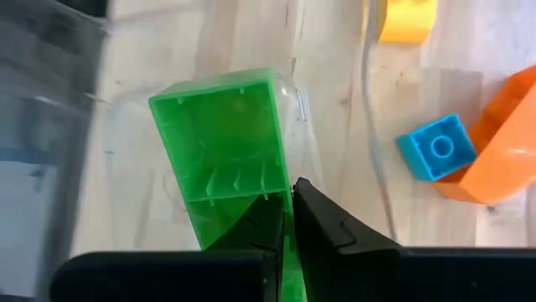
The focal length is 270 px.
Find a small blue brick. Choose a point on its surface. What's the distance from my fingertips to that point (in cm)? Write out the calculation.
Where the fingertips would meet: at (292, 194), depth: about 10.9 cm
Small blue brick: at (436, 147), depth: about 16.7 cm
Forward = object depth - fingertip depth = 16.7 - 10.9 = 5.8 cm
Right of the fingertips: about 9.5 cm
Down from the fingertips: about -1.9 cm
Straight-line distance = sqrt(forward^2 + right^2 + down^2) = sqrt(5.8^2 + 9.5^2 + (-1.9)^2) = 11.3 cm
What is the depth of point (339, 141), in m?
0.190
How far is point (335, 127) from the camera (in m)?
0.191
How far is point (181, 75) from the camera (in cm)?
20.0
